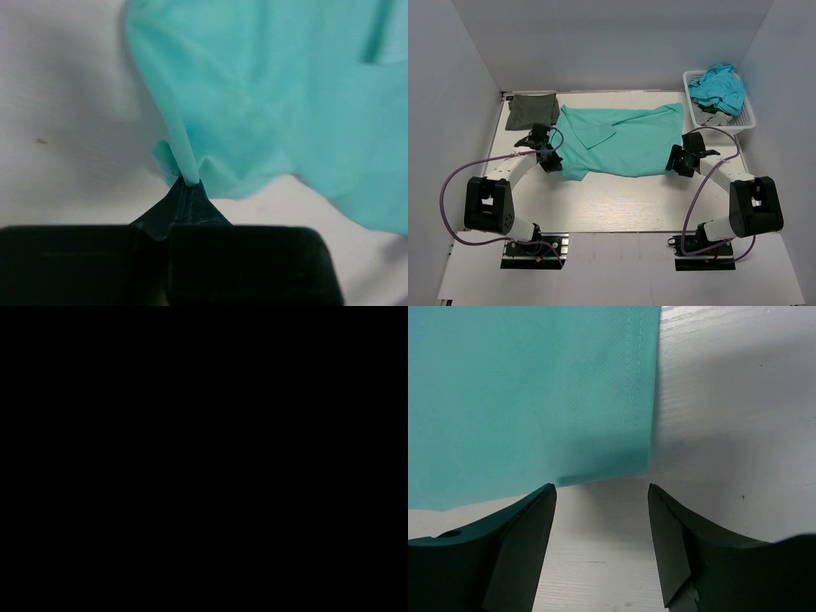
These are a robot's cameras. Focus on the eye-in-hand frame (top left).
gripper lateral delta to the teal shirt at pixel (274, 96): 0.061 meters right.
the teal shirt at pixel (274, 96) offset from the gripper tips along pointing direction: 0.071 meters.
